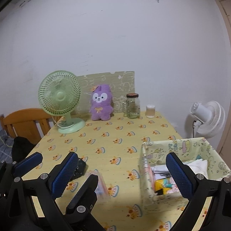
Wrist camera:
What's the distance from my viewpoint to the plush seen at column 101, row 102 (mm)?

630 millimetres

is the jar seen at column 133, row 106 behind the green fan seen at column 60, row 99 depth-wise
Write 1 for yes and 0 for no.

1

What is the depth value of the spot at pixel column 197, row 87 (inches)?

26.2 inches

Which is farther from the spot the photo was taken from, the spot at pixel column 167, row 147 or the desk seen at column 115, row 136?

The desk seen at column 115, row 136

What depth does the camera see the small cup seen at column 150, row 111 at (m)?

0.621 metres

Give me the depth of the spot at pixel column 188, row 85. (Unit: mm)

667 millimetres

